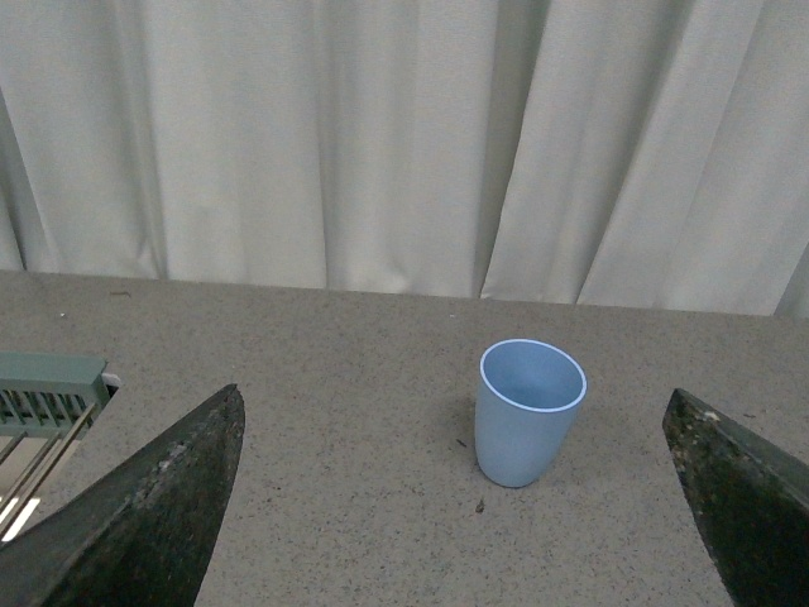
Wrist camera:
Where is the blue cup vertically relative to where my hand is pointing, in the wrist camera image?
[A] down by 157 millimeters
[B] up by 157 millimeters
A
Which way is the blue cup, left or right of the gripper jaws?
[A] right
[B] left
A
